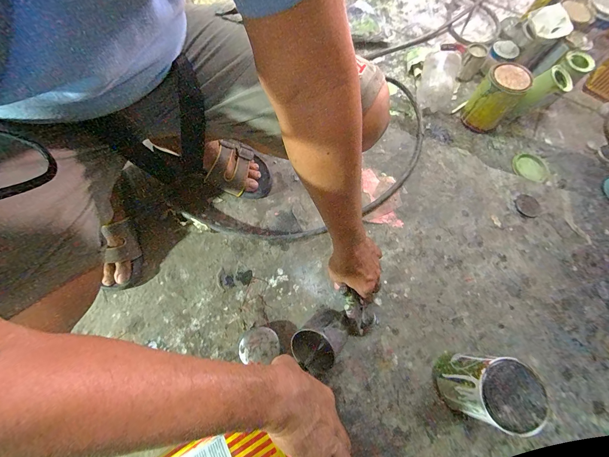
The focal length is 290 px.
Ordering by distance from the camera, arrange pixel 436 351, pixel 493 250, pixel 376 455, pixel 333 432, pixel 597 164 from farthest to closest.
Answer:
pixel 597 164, pixel 493 250, pixel 436 351, pixel 376 455, pixel 333 432

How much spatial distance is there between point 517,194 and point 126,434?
83.0 cm

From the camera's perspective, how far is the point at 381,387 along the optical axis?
0.546 meters

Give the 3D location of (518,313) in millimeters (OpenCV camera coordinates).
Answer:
(450, 179, 604)

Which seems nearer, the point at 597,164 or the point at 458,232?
the point at 458,232

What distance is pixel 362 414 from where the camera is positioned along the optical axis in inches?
20.88

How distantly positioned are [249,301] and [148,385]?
0.376 m

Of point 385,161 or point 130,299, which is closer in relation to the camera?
point 130,299

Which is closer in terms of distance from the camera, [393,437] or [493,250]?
[393,437]

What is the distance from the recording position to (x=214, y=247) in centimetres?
61.8

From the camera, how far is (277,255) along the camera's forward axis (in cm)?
61.7

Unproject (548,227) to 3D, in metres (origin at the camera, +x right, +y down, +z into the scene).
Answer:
(0.567, -0.001, 0.668)

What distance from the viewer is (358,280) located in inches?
18.11

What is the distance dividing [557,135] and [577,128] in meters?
0.072

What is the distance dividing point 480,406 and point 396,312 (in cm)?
20.3

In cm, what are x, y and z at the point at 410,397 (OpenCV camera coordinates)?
(20.0, 31.8, 54.2)

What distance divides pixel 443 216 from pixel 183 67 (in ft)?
1.929

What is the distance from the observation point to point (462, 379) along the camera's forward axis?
1.521ft

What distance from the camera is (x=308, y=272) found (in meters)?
0.612

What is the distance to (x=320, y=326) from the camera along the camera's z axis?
18.49 inches

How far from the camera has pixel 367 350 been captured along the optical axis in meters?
0.564

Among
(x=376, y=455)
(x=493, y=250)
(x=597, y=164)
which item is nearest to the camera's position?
(x=376, y=455)

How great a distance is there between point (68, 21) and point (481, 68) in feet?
3.321
